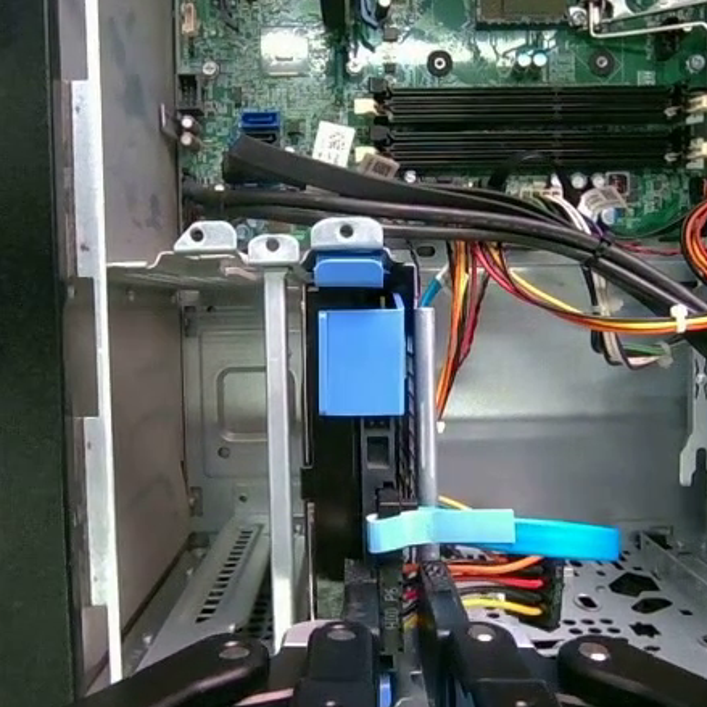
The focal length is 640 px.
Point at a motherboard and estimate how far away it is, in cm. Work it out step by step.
Location: (438, 58)
Endpoints: (177, 39), (681, 98)
Size in pixels = √((681 - 177)² + (98 - 39)²) = 507 px
Real size ≈ 22.9 cm
Depth = focal length × real size / size in pixels = 640 × 22.9 / 507 = 28.9 cm
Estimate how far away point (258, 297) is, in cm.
30.8
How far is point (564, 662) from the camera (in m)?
0.11
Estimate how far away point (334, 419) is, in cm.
15.9
